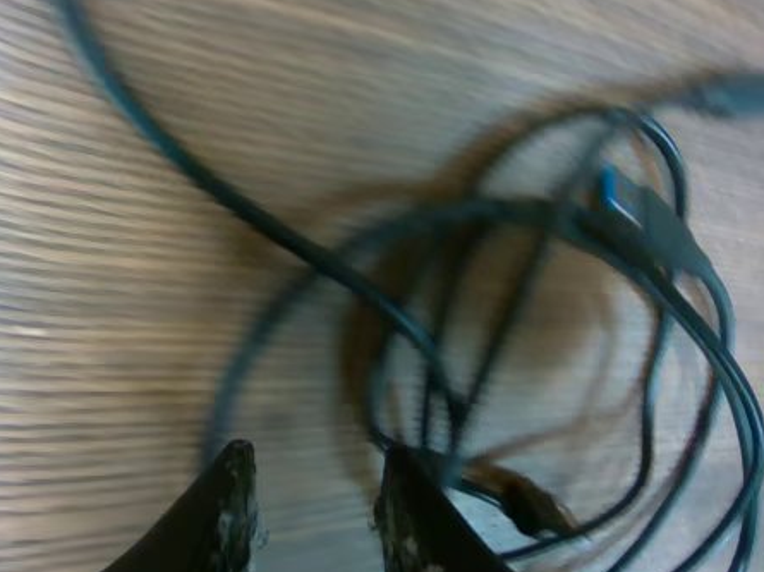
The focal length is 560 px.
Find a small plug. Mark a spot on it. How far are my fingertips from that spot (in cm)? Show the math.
Where the fingertips would meet: pixel (320, 472), depth ≈ 9.5 cm
Small plug: pixel (733, 95), depth ≈ 15.2 cm
Forward = object depth − fingertip depth = 15.2 − 9.5 = 5.7 cm
Right of the fingertips ≈ 11.3 cm
Down from the fingertips ≈ -8.3 cm
Distance = √(forward² + right² + down²) = √(5.7² + 11.3² + (-8.3)²) = 15.1 cm
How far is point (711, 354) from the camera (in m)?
0.18
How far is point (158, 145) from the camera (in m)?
0.09
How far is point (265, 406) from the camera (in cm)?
11.4
